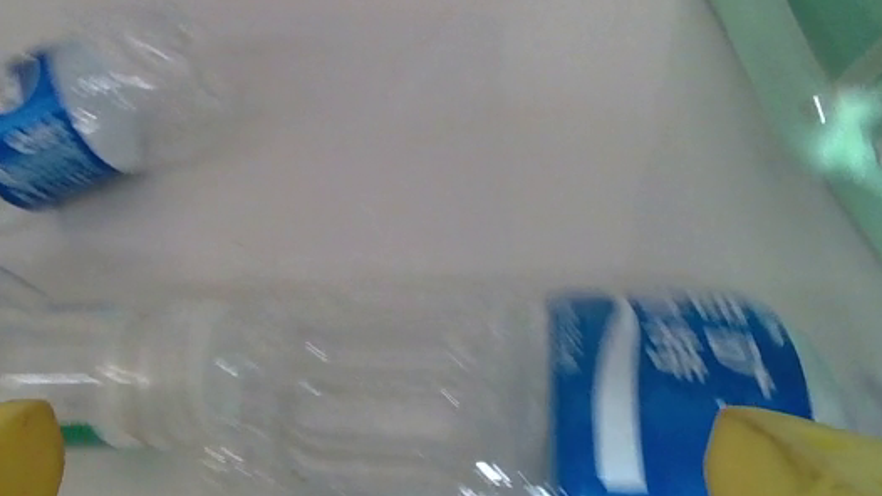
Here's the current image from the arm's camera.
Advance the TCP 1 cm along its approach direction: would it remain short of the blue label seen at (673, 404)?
yes
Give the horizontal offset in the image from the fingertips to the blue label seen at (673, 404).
5.3 cm right
